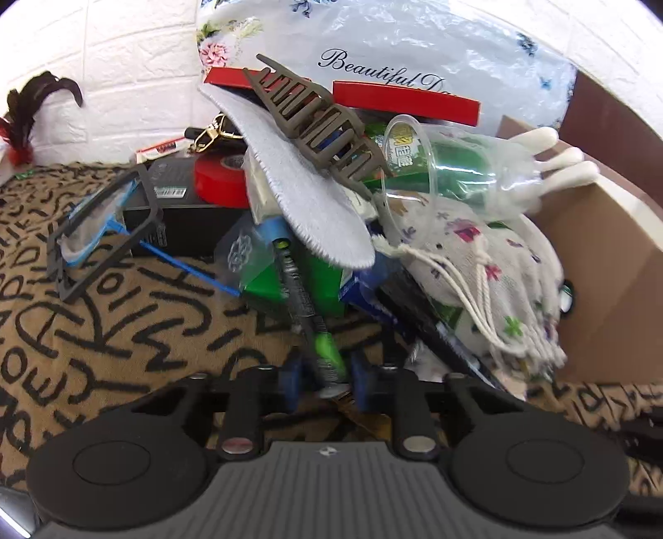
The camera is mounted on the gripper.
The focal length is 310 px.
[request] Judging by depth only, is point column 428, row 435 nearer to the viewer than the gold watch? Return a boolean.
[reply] I can't spot any gold watch.
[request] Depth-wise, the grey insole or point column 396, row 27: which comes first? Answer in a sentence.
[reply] In the depth comparison of the grey insole and point column 396, row 27, the closer one is the grey insole.
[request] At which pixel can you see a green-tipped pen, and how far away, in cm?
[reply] column 308, row 315, 13.7 centimeters
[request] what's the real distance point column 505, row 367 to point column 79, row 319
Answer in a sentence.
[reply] The straight-line distance between point column 505, row 367 and point column 79, row 319 is 24.7 centimeters.
